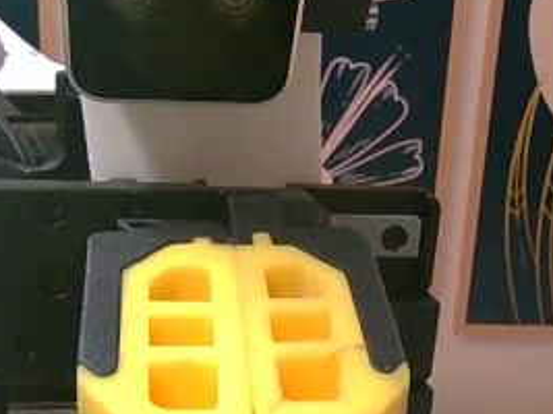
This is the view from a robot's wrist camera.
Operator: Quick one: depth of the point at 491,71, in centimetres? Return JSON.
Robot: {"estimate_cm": 74.6}
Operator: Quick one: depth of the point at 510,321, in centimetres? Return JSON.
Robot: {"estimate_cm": 78.3}
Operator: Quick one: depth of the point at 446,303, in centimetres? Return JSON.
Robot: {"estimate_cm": 77.4}
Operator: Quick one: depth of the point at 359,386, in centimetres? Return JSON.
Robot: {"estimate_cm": 11.9}
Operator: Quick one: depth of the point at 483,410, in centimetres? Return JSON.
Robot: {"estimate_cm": 78.6}
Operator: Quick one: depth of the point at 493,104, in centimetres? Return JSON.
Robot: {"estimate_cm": 75.1}
